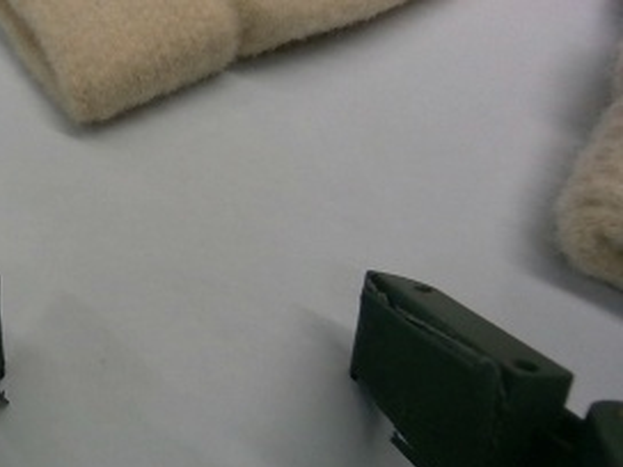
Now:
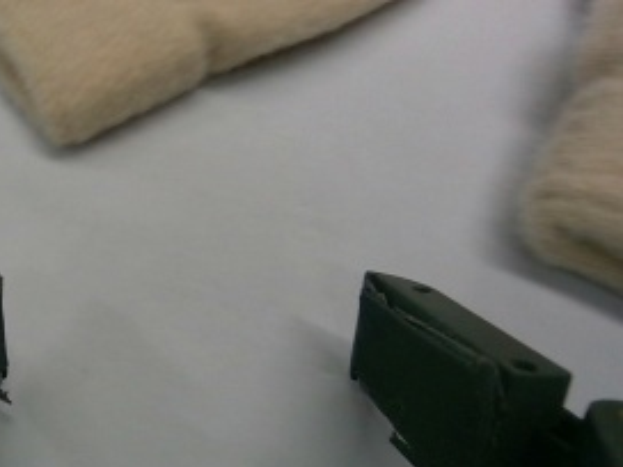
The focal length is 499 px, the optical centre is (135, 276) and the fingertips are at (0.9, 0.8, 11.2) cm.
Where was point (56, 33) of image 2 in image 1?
[82, 1]
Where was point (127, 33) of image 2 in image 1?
[157, 6]
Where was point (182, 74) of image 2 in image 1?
[212, 54]
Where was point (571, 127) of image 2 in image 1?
[613, 133]
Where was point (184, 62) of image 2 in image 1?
[215, 42]
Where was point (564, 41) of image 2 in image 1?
[601, 44]
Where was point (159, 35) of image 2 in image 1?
[191, 11]
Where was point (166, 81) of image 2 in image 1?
[195, 60]
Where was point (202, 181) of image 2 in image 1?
[228, 169]
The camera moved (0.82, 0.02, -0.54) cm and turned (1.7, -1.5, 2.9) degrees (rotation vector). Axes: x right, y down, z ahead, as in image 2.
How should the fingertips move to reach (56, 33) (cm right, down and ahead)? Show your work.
In image 1: (82, 1)
Lens distortion: small
With the camera's turn undone = (82, 1) rotated by (-1.7, 1.5, -2.9) degrees = (83, 23)
Disparity in x = 83 - 56 = 27 px
Pixels from centre = 83 - 135 = -52 px
Depth = (focal length * move right - pixels from centre * move ahead) / disparity = (499 * 0.82 - (-52) * (-0.54)) / 27 = (409.18 - 28.08) / 27 = 381.1 / 27 = 14.1 cm
Right of the camera = (x - centre x) * depth / focal length = (56 - 135) * 14.1 / 499 = -2.2 cm
Down from the camera = (y - centre y) * depth / focal length = (33 - 276) * 14.1 / 499 = -6.9 cm
Offset = (right, down, depth) - fingertips = (-2.2, -6.9, 14.1) - (0.9, 0.8, 11.2) = (-3.1, -7.7, 2.9) cm
Between the fingers? no
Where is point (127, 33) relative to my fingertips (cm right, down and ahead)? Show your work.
In image 1: (157, 6)
Lens distortion: small
With the camera's turn undone = (157, 6) rotated by (-1.7, 1.5, -2.9) degrees = (157, 23)
Disparity in x = 157 - 127 = 30 px
Pixels from centre = 157 - 135 = 22 px
Depth = (focal length * move right - pixels from centre * move ahead) / disparity = (499 * 0.82 - 22 * (-0.54)) / 30 = (409.18 - (-11.88)) / 30 = 421.06 / 30 = 14.0 cm
Right of the camera = (x - centre x) * depth / focal length = (127 - 135) * 14.0 / 499 = -0.2 cm
Down from the camera = (y - centre y) * depth / focal length = (33 - 276) * 14.0 / 499 = -6.8 cm
Offset = (right, down, depth) - fingertips = (-0.2, -6.8, 14.0) - (0.9, 0.8, 11.2) = (-1.1, -7.6, 2.8) cm
Between the fingers? no
